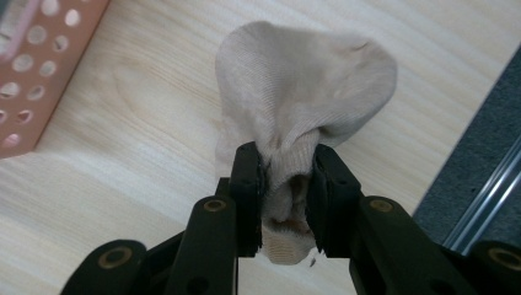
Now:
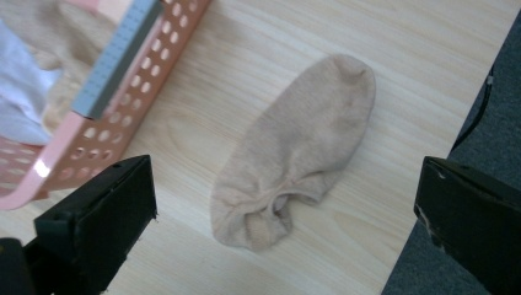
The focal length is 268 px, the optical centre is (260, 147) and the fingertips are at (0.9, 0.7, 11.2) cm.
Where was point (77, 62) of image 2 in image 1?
out of view
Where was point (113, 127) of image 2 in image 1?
[25, 77]
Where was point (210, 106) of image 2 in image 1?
[173, 51]
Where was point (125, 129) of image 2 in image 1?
[49, 80]
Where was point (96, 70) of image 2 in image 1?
out of view
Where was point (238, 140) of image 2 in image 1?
[212, 100]
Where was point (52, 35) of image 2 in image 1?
out of view
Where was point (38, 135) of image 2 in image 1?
out of view
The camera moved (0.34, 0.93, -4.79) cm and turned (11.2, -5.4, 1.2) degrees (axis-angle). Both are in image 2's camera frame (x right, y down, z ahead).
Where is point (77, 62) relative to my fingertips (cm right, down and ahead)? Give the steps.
Match in image 1: out of view, so can't triangulate
Depth: about 19.7 cm
Right of the camera: about -13.6 cm
Down from the camera: about -6.3 cm
Offset = (right, down, depth) - fingertips = (-13.6, -6.3, 19.7) - (0.9, 0.7, 11.2) = (-14.5, -7.0, 8.5) cm
Between the fingers? no
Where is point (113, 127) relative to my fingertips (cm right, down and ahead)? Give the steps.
Match in image 1: (25, 77)
Lens distortion: small
With the camera's turn undone = (25, 77) rotated by (-11.2, 5.4, -1.2) degrees = (71, 138)
Parallax in x = 71 - 113 = -42 px
Pixels from centre = 71 - 260 = -189 px
Depth = (focal length * move right - pixels from centre * move ahead) / parallax = (268 * 0.34 - (-189) * (-4.79)) / (-42) = (91.12 - 905.31) / (-42) = -814.19 / (-42) = 19.4 cm
Right of the camera = (x - centre x) * depth / focal length = (113 - 260) * 19.4 / 268 = -10.6 cm
Down from the camera = (y - centre y) * depth / focal length = (127 - 147) * 19.4 / 268 = -1.4 cm
Offset = (right, down, depth) - fingertips = (-10.6, -1.4, 19.4) - (0.9, 0.7, 11.2) = (-11.5, -2.1, 8.2) cm
Between the fingers? no
